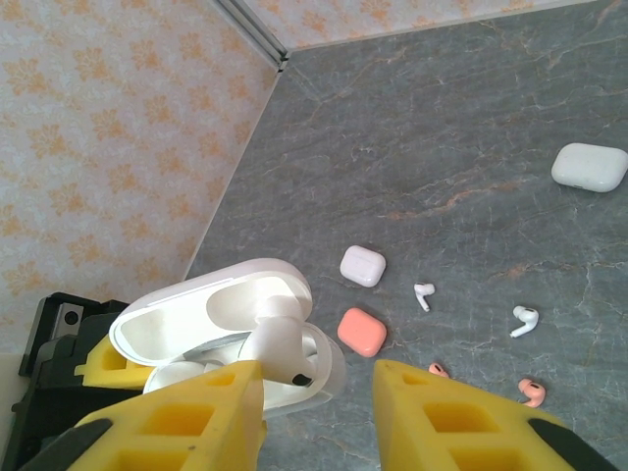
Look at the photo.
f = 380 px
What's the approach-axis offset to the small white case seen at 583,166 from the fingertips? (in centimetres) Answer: Approx. 29.4cm.
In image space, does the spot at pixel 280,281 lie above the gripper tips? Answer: Yes.
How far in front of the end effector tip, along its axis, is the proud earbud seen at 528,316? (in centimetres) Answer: Around 22.0cm forward.
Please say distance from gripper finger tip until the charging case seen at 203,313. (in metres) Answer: Looks like 0.036m.
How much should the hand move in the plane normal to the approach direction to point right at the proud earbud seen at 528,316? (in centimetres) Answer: The alignment correction needed for the proud earbud seen at 528,316 in the tool frame is 19.8cm to the right and 15.6cm down.
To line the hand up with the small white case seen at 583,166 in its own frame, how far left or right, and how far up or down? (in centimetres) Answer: It's 25.9cm to the right and 3.2cm down in the gripper's frame.
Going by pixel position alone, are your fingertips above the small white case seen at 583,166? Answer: No.
